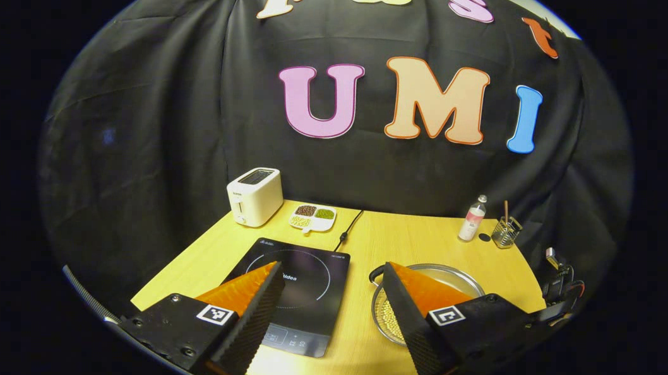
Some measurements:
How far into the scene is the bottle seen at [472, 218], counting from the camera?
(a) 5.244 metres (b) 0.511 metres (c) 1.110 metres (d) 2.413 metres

(b) 0.511 metres

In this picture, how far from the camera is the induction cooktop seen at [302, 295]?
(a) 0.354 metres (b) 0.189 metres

(a) 0.354 metres

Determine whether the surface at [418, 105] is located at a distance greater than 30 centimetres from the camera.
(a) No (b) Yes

(b) Yes

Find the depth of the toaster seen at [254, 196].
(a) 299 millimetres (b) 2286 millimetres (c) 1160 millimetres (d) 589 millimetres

(d) 589 millimetres

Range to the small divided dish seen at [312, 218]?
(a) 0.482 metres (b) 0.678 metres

(b) 0.678 metres

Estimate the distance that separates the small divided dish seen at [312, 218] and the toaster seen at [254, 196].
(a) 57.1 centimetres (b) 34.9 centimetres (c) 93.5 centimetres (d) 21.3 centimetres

(d) 21.3 centimetres

